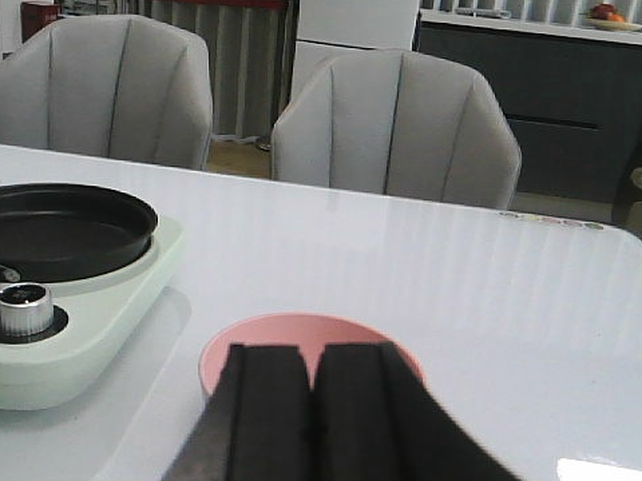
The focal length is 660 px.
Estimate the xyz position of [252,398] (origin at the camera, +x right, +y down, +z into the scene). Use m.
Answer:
(-0.010, 0.023, 0.096)

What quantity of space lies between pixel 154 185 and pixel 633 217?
126.2 cm

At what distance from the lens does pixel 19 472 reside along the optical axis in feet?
1.199

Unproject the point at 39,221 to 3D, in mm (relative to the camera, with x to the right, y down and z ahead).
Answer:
(-237, -16, 550)

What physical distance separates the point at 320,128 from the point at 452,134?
0.857 ft

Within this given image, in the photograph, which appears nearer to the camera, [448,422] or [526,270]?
[448,422]

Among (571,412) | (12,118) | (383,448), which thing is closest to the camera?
(383,448)

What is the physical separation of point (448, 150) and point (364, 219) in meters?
0.550

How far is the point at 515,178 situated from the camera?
1229 millimetres

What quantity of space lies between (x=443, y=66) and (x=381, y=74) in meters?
0.125

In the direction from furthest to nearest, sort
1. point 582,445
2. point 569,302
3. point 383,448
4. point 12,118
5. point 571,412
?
1. point 12,118
2. point 569,302
3. point 571,412
4. point 582,445
5. point 383,448

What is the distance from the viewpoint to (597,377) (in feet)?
1.744

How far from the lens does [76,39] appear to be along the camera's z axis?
4.446ft

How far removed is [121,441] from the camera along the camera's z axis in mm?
397

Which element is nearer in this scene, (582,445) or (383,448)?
(383,448)

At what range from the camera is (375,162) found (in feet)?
4.429

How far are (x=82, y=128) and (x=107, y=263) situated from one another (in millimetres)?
1023

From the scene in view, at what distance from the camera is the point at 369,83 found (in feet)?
4.368

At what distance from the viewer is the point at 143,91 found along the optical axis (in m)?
1.352

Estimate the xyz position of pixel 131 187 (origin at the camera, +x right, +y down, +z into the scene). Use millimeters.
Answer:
(-240, -67, 826)

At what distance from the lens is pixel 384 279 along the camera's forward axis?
657 millimetres

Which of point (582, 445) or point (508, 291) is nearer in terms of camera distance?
point (582, 445)
